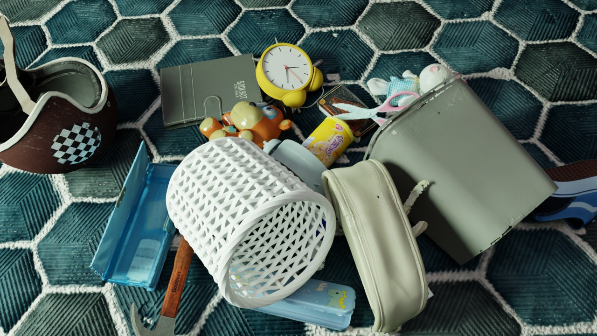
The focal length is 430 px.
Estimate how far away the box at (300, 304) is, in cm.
66.5
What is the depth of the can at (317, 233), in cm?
71.7
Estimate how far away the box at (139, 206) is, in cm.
72.3
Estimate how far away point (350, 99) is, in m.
0.844
